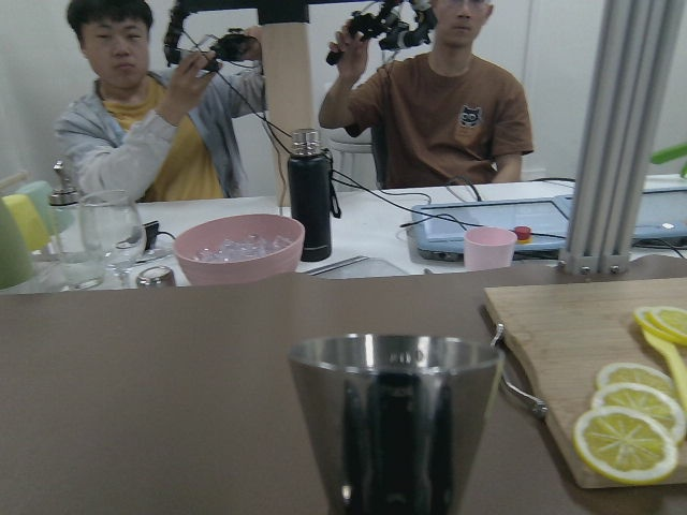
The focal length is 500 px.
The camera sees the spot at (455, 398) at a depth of 131 mm.
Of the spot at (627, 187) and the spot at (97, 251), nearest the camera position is the spot at (627, 187).
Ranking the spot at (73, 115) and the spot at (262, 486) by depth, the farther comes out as the spot at (73, 115).
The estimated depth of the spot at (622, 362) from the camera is 392 mm.
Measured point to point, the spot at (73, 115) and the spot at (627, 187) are 1131 mm apart.
